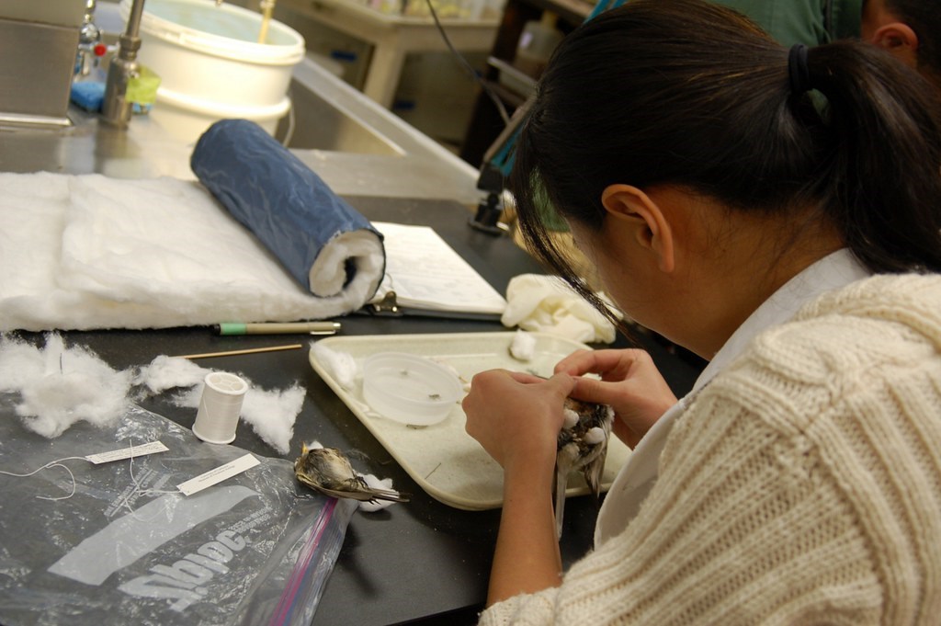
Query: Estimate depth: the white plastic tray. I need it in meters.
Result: 1.30 meters
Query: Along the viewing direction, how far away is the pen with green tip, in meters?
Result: 1.39 meters
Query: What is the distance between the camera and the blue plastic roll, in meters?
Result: 1.46 meters
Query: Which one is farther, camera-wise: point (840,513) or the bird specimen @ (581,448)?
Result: the bird specimen @ (581,448)
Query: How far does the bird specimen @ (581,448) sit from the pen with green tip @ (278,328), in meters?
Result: 0.35 meters
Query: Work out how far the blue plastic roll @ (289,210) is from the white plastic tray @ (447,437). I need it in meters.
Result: 0.34 meters
